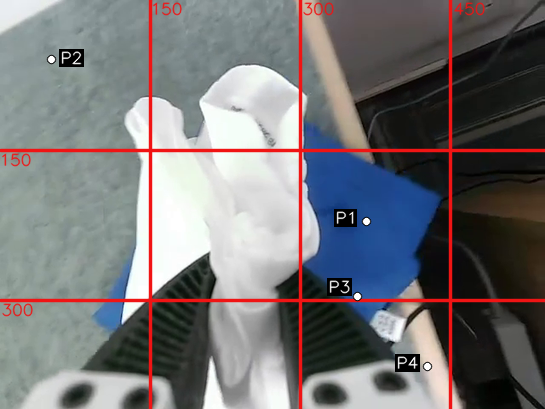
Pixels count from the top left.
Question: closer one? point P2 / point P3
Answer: Point P3

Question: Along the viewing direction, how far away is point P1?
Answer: 240 mm

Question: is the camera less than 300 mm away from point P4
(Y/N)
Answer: Y

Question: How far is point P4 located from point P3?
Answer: 61 mm

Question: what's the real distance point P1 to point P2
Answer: 245 mm

